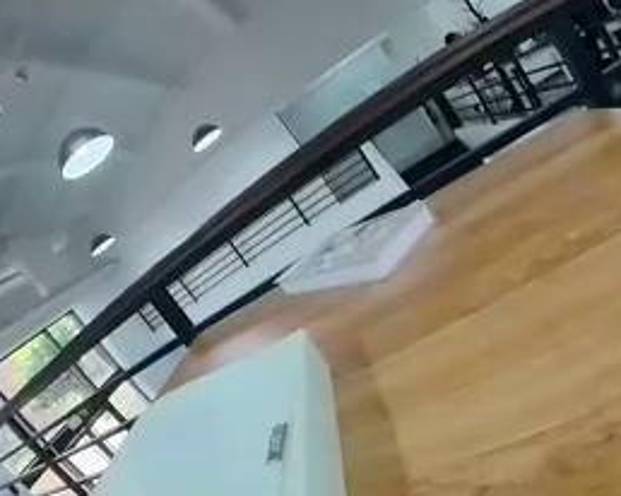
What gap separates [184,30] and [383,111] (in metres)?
5.092

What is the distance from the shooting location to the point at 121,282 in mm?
7004

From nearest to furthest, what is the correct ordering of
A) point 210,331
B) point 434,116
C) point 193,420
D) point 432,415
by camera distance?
point 432,415
point 193,420
point 210,331
point 434,116

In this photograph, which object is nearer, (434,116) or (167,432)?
(167,432)

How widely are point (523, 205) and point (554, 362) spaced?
11.94 inches

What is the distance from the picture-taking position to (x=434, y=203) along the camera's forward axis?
2.333 ft

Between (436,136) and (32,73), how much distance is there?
6159mm

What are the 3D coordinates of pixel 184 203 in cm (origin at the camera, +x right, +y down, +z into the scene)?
(-236.1, -91.4, 672.3)

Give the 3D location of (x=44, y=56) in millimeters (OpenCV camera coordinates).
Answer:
(-2541, -2131, 3015)

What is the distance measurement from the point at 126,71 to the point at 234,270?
12.897 feet

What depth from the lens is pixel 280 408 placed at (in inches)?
9.91

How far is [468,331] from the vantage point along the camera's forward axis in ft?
1.026

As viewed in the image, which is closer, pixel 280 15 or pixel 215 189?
pixel 280 15

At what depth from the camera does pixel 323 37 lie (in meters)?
5.870

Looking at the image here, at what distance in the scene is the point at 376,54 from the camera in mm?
6174

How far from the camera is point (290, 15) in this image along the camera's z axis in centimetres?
570.1

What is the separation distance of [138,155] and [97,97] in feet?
6.273

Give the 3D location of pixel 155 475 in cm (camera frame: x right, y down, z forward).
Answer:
(-11.8, 17.8, 23.0)

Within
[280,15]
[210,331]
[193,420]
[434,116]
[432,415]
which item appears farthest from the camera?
[434,116]

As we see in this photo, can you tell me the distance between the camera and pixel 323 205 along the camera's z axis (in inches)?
263.84

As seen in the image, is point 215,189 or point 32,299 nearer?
point 32,299

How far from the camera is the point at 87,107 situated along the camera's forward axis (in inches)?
169.89

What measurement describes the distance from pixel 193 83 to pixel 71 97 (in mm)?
2414
